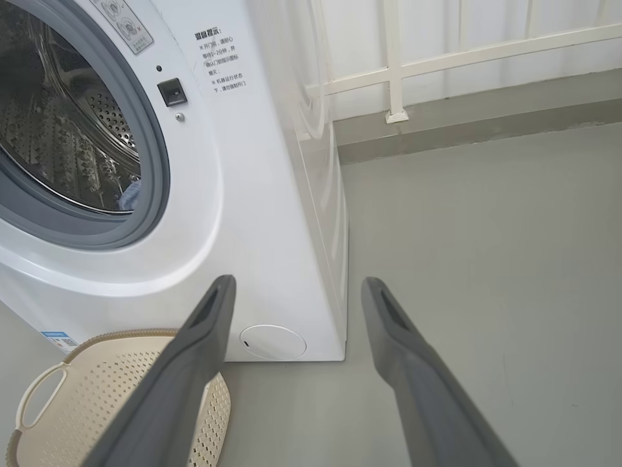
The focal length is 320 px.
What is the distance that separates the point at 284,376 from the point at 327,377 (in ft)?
0.244

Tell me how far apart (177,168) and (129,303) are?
0.267 m

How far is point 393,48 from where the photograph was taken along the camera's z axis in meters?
0.915

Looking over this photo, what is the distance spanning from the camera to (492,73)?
1010 mm

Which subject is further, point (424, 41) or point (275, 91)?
point (424, 41)

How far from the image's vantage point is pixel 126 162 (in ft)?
2.019

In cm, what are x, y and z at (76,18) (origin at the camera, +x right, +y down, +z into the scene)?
(-20.0, -18.4, 24.8)

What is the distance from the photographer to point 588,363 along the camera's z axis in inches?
18.00

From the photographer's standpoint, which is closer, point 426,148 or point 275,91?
point 275,91

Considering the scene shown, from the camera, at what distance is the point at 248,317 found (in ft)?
1.540

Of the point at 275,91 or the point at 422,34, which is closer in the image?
the point at 275,91

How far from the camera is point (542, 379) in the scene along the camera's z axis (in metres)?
0.456

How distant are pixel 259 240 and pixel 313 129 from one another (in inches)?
6.49

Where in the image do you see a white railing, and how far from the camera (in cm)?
(393, 64), 94.7 cm

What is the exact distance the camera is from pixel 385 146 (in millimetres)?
1000

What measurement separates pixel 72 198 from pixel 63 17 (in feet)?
1.067

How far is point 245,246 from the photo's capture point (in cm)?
37.5

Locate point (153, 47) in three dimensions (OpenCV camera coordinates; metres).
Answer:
(-0.135, -0.161, 0.260)
